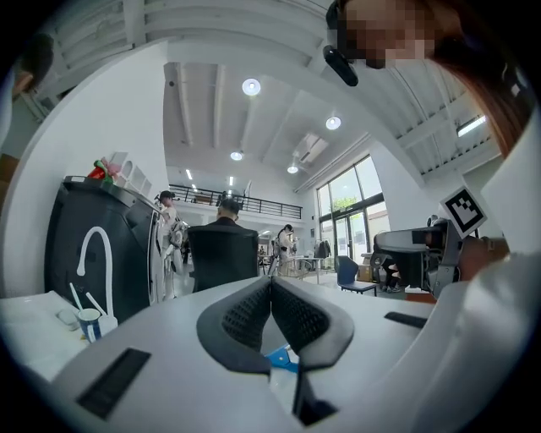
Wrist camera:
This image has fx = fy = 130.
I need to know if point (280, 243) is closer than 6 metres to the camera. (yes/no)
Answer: Yes
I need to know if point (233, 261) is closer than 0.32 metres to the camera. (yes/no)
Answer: No
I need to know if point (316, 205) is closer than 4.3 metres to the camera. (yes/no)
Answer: No
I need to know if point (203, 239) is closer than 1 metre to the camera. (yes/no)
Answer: Yes
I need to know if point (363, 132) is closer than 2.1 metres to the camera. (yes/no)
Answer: No
